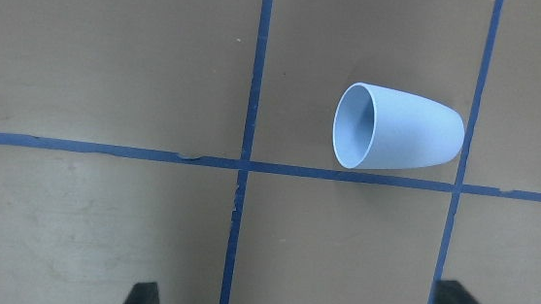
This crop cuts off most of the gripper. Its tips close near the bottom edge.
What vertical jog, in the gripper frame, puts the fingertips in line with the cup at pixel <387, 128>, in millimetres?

Up 35 millimetres

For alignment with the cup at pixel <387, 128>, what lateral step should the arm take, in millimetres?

Right 90 millimetres

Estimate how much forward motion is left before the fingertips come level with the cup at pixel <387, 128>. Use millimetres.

Roughly 244 millimetres

